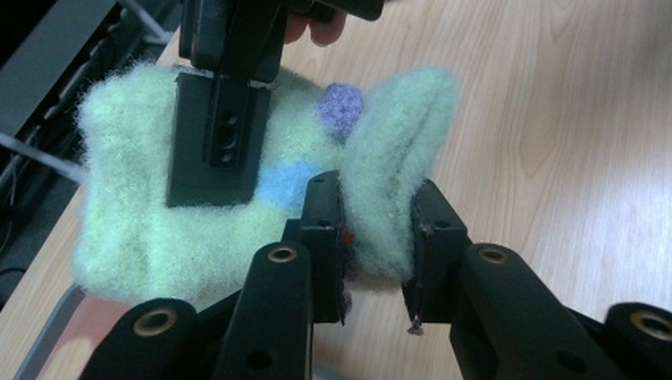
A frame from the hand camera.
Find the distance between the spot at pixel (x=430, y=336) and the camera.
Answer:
Approximately 220 mm.
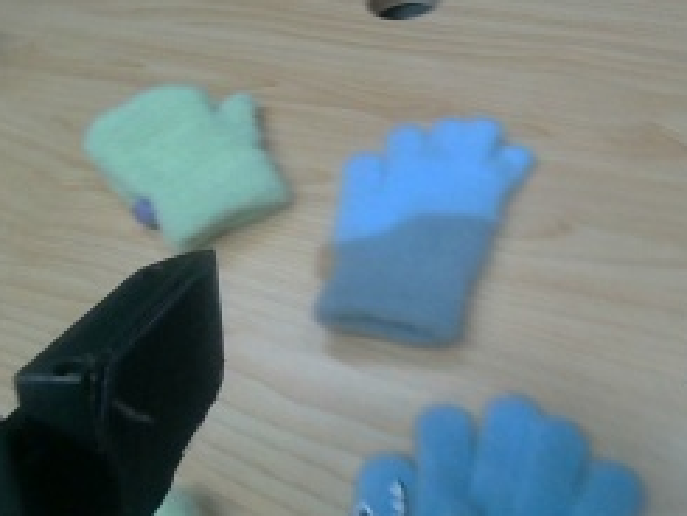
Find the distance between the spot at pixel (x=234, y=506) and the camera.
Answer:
Approximately 216 mm.
